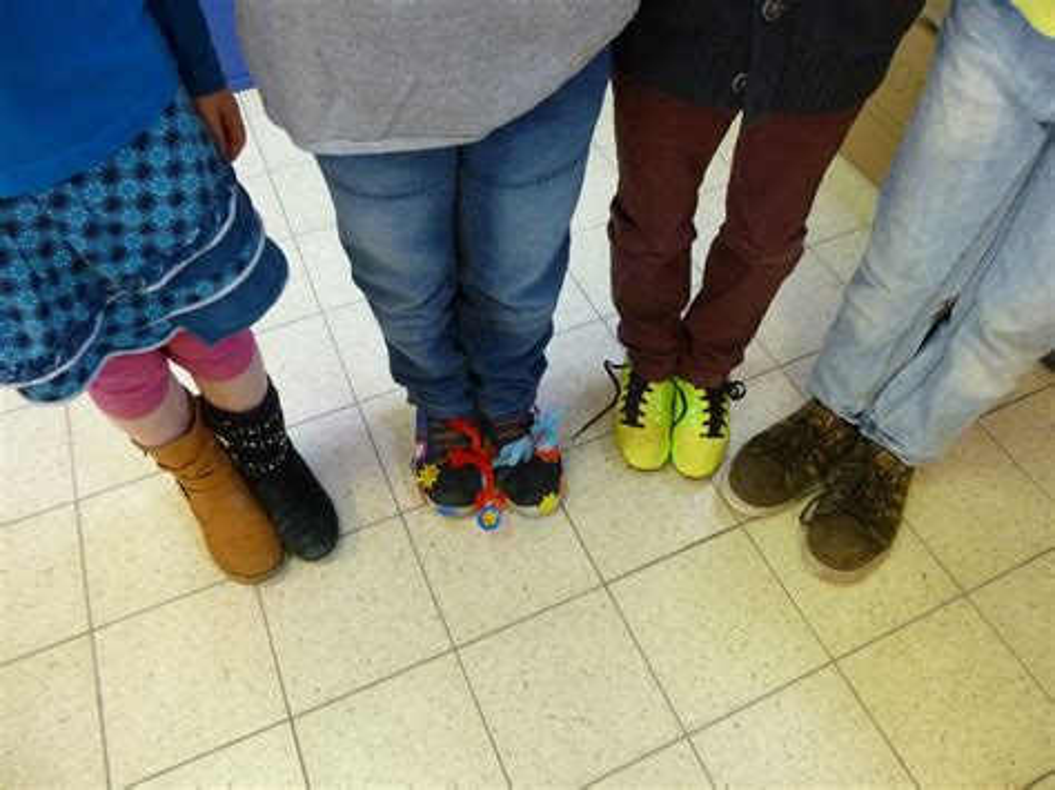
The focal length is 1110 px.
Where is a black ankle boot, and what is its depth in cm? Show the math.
Position in the image: (277, 475)
Edge pixels: (203, 399), (326, 555)
Apparent size = sqrt((326 - 203)**2 + (555 - 399)**2) = 199 px
Physical size ~ 26.8 cm
Depth = focal length * physical size / apparent size = 1110 * 26.8 / 199 = 149.5 cm
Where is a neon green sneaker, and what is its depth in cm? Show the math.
Position in the image: (644, 419)
Edge pixels: (628, 363), (651, 470)
Apparent size = sqrt((651 - 628)**2 + (470 - 363)**2) = 109 px
Physical size ~ 15.6 cm
Depth = focal length * physical size / apparent size = 1110 * 15.6 / 109 = 158.9 cm
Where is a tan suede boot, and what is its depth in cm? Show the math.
Position in the image: (221, 504)
Edge pixels: (183, 437), (265, 577)
Apparent size = sqrt((265 - 183)**2 + (577 - 437)**2) = 162 px
Physical size ~ 21.5 cm
Depth = focal length * physical size / apparent size = 1110 * 21.5 / 162 = 147.3 cm
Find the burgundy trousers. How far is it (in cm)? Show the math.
Position in the image: (740, 241)
Edge pixels: (662, 379), (735, 110)
Apparent size = sqrt((735 - 662)**2 + (379 - 110)**2) = 279 px
Physical size ~ 34.2 cm
Depth = focal length * physical size / apparent size = 1110 * 34.2 / 279 = 136.1 cm
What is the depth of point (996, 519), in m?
1.55
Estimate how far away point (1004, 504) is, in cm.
157.2
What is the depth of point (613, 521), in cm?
155.1
